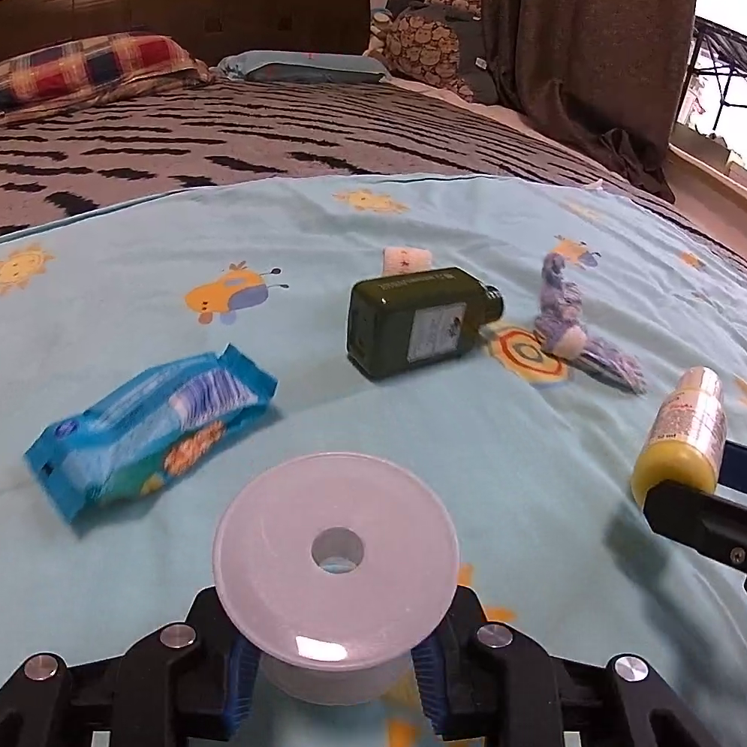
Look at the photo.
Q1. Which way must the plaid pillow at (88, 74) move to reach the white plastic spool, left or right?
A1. right

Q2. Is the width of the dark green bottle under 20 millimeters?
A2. no

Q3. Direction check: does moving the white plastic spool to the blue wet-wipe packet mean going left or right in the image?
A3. left

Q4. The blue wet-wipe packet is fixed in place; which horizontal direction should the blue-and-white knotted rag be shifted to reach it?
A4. left

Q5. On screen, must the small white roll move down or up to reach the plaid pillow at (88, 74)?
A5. up

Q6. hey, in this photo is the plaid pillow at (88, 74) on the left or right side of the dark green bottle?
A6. left

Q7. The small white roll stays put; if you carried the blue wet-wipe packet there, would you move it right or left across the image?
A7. right

